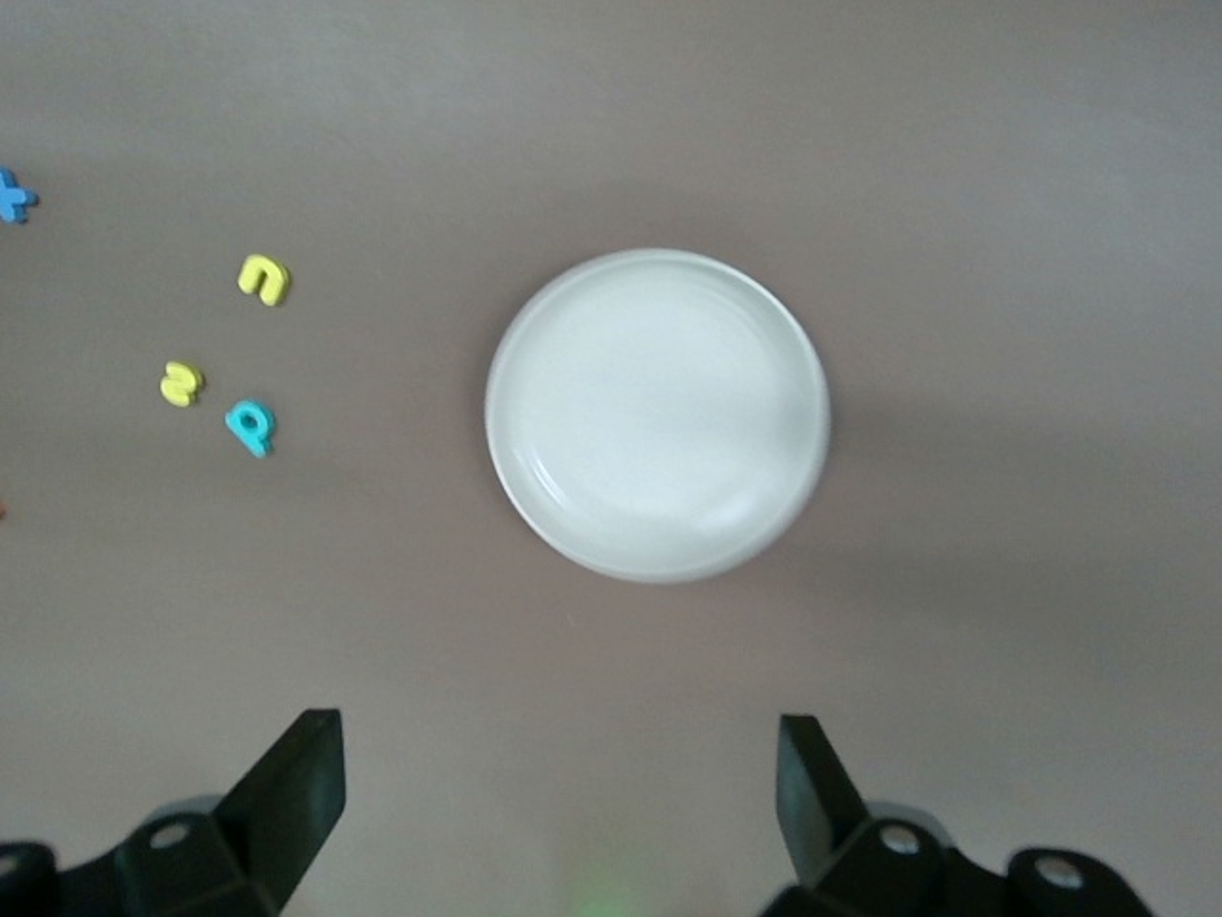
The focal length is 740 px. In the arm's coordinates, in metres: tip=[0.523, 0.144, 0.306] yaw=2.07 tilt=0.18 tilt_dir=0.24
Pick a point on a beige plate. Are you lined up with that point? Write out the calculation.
Beige plate: pixel (659, 413)
Spot straight below the gripper: (616, 415)
Error right in the picture ~ 0.027 m
Error up in the picture ~ 0.001 m
Picture right, in the arm's axes = (cos(yaw), sin(yaw)) = (cos(2.07), sin(2.07)) = (-0.479, 0.878)
Picture up, in the arm's axes = (-sin(yaw), cos(yaw)) = (-0.878, -0.479)
Move = error right * picture right + error up * picture up = 0.027 * (-0.479, 0.878) + 0.001 * (-0.878, -0.479) = (-0.014, 0.023) m
Target = tip + move = (0.523, 0.144) + (-0.014, 0.023) = (0.509, 0.167) m
Distance to move = sqrt((-0.014)**2 + 0.023**2) = 0.027 m
Lined up (within 0.02 m)? 0.027 >= 0.02, so no
